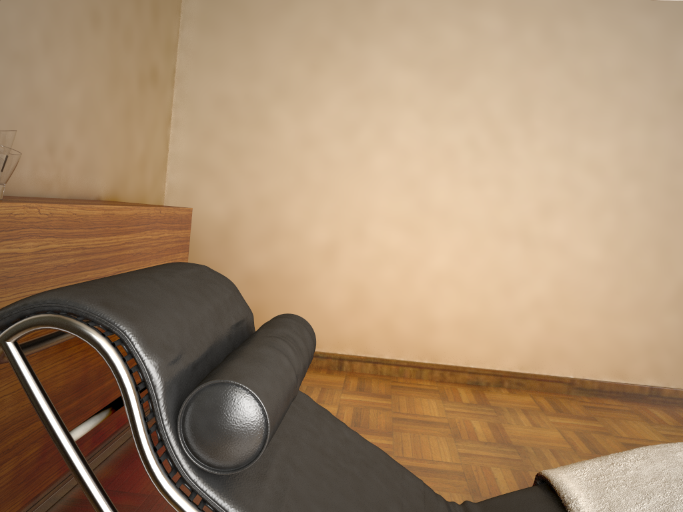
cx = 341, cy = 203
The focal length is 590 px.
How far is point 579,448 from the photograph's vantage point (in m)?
2.57

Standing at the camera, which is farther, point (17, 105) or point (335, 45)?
point (335, 45)

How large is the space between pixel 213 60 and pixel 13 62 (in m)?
1.60

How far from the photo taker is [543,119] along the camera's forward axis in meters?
3.43

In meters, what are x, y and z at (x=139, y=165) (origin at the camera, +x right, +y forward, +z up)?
(-1.09, 3.18, 0.20)

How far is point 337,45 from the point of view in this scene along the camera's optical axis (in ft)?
11.6

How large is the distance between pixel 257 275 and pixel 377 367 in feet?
2.94

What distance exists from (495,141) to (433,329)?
1160 mm

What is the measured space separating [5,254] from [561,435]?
242 cm

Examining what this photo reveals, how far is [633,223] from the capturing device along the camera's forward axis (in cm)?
339

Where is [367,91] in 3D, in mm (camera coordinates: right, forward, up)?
(157, 3508, 667)

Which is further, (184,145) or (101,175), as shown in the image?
(184,145)

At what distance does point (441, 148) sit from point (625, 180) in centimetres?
107

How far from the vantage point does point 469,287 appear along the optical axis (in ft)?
11.3

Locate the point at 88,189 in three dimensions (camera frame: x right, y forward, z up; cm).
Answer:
(-114, 266, 6)

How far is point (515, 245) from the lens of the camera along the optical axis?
11.3 feet

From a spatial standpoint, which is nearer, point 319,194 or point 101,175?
point 101,175

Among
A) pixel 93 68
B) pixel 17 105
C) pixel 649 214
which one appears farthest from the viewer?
pixel 649 214

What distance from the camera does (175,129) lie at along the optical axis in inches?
141

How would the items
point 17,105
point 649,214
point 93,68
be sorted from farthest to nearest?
point 649,214 > point 93,68 > point 17,105

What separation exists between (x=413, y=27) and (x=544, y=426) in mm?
2285

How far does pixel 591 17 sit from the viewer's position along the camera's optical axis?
343 cm

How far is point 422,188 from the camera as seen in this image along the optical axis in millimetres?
3474
